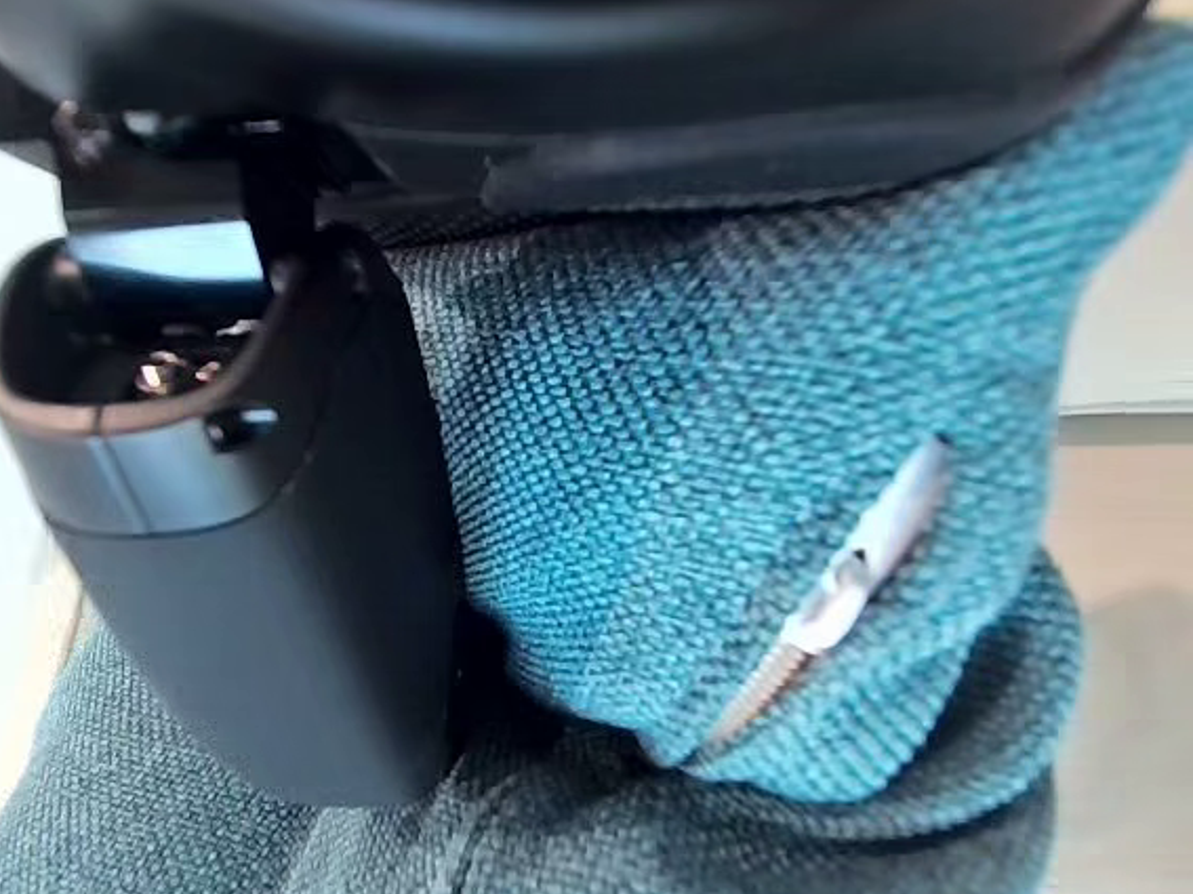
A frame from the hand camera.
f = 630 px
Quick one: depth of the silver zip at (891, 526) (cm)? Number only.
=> 5.9
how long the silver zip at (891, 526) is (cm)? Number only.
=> 3.7
